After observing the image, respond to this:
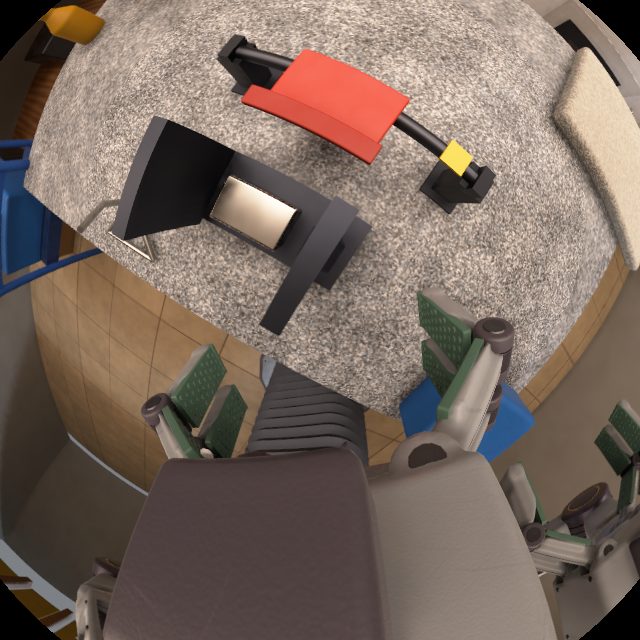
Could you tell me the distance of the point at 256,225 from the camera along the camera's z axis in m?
0.274

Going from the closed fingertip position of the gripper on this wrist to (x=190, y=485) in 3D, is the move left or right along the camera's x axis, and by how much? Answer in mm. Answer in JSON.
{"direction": "left", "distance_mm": 18}

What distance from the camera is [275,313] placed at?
0.654 feet

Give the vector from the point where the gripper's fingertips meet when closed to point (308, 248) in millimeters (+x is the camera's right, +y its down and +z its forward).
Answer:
(-9, -73, 41)

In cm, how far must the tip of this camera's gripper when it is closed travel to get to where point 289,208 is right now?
20.0

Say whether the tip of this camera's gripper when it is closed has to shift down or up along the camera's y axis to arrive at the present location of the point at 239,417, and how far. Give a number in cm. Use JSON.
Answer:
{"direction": "down", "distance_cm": 3.8}

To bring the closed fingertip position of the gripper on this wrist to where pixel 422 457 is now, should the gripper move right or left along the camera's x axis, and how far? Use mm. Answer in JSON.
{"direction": "right", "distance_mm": 20}

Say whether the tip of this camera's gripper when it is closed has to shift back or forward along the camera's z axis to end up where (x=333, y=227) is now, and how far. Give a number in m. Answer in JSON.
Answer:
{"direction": "forward", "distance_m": 0.033}

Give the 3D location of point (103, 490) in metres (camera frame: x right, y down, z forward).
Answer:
(-3.936, 3.100, 2.481)

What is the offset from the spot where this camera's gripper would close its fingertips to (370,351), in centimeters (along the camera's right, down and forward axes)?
(8.8, 3.5, 29.5)

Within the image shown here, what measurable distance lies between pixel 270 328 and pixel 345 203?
11.6 cm

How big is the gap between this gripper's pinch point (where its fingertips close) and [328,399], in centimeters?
55.0

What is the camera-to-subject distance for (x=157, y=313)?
4.260ft

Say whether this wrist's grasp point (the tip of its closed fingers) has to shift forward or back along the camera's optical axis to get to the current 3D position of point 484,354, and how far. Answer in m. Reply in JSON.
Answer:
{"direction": "back", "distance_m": 0.070}

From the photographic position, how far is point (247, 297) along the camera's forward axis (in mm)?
400

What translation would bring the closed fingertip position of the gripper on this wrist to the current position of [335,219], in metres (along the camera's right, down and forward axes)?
(0.010, -0.092, 0.031)

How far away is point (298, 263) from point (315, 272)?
14 mm

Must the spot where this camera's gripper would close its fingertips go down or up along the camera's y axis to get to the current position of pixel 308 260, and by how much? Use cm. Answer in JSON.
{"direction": "up", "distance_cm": 6.5}

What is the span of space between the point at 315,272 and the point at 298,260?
0.051ft

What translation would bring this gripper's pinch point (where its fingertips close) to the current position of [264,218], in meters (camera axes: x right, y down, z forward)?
(-0.066, -0.140, 0.135)
